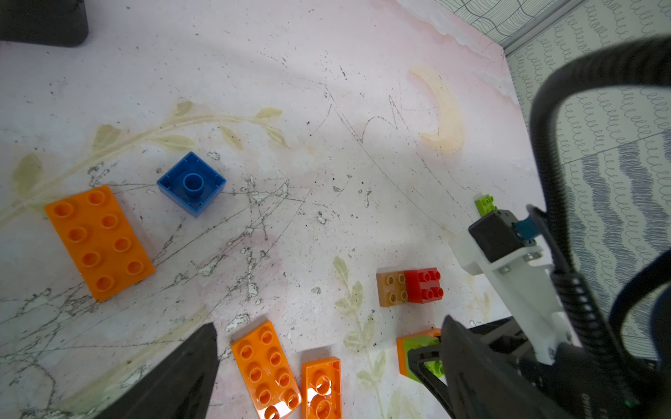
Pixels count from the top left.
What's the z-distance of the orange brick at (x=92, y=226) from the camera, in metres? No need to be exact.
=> about 0.15 m
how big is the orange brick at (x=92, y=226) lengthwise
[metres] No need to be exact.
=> about 0.06 m
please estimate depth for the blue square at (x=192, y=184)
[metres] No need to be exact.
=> about 0.18 m
